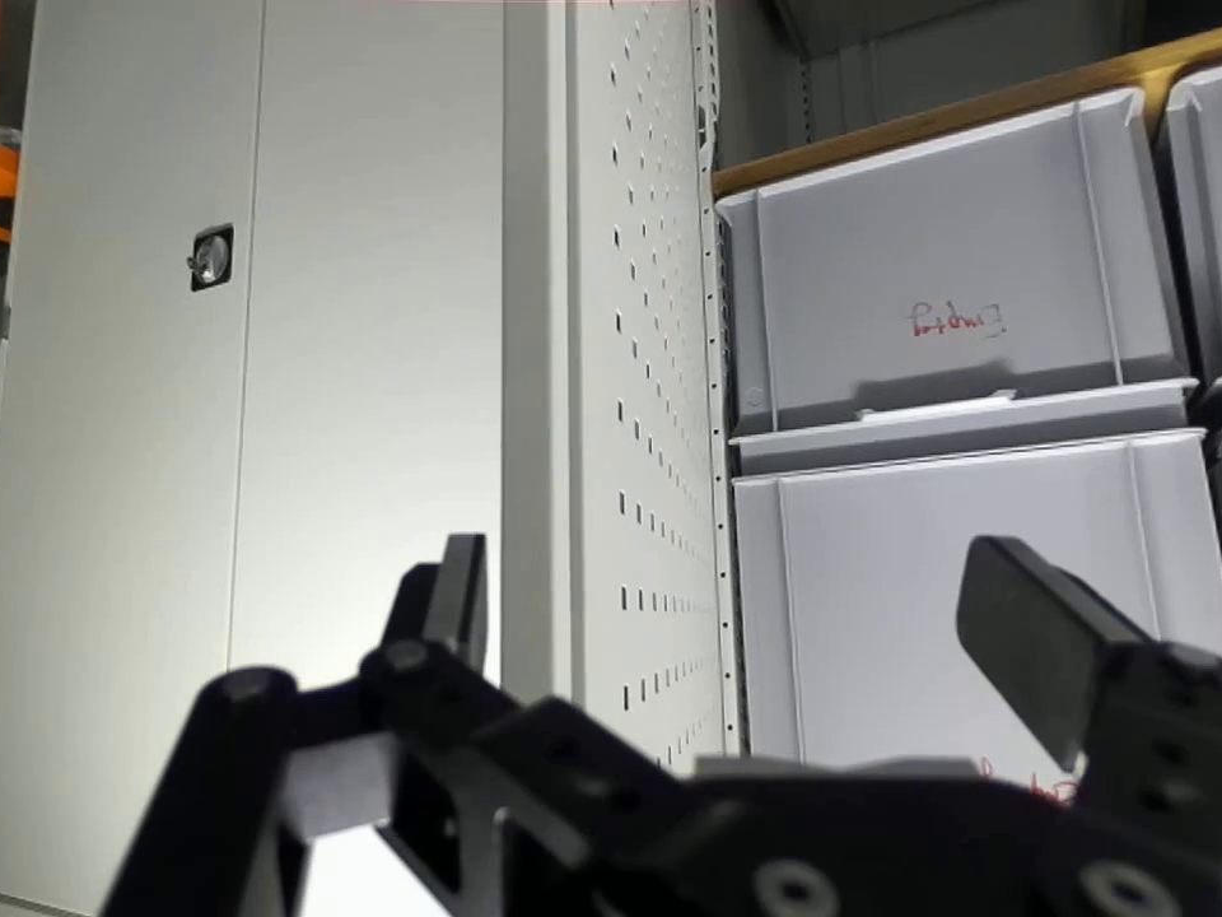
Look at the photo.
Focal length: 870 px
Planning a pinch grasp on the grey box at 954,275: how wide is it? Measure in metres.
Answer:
0.256 m
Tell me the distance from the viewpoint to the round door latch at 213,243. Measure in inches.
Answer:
51.9 in
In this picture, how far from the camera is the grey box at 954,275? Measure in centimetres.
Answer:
81.6 cm
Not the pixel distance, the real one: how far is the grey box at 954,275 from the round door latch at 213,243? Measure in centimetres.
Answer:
103.0 cm
